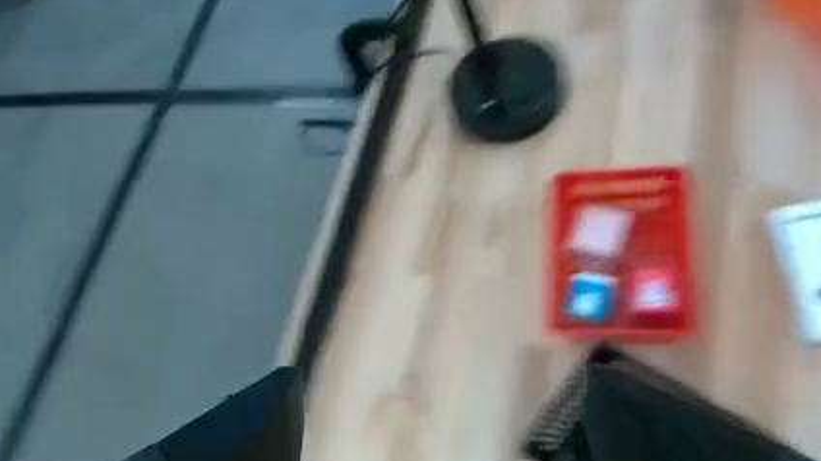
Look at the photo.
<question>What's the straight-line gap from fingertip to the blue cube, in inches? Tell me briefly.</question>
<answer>Approximately 17.7 inches.</answer>
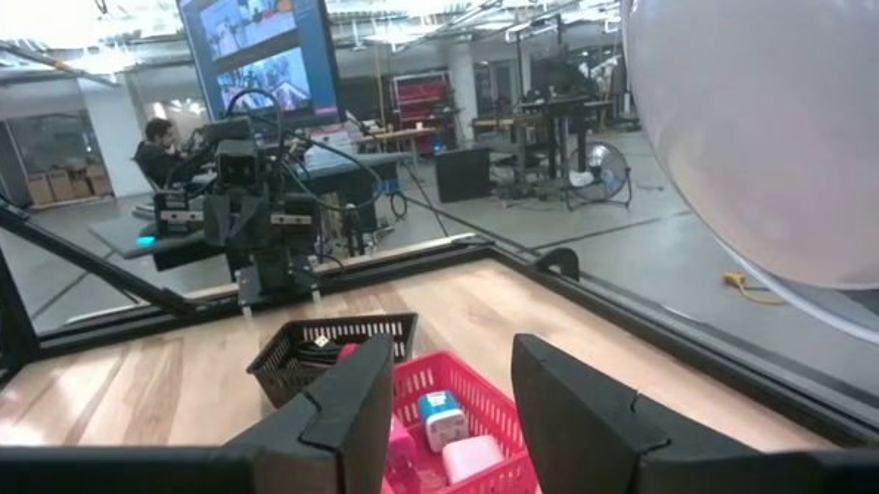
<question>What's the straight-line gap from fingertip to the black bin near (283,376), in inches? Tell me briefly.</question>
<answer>Approximately 14.7 inches.</answer>
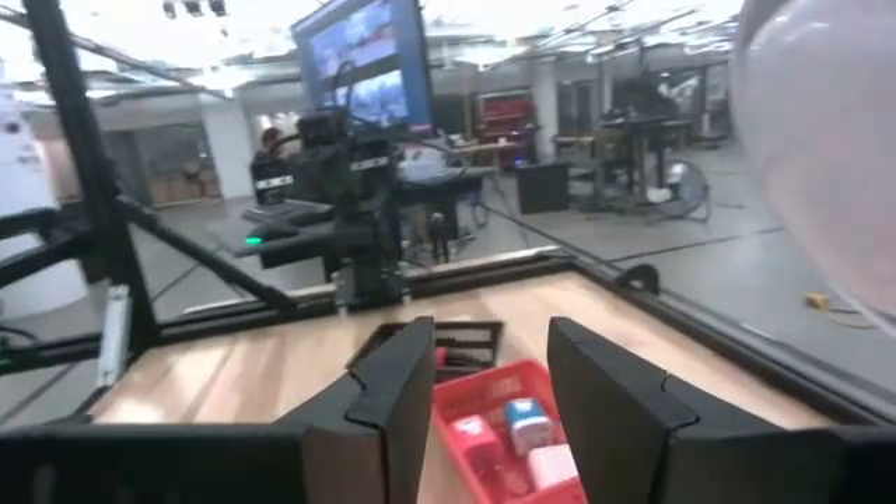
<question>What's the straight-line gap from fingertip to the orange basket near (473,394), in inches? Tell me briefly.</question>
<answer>Approximately 12.9 inches.</answer>
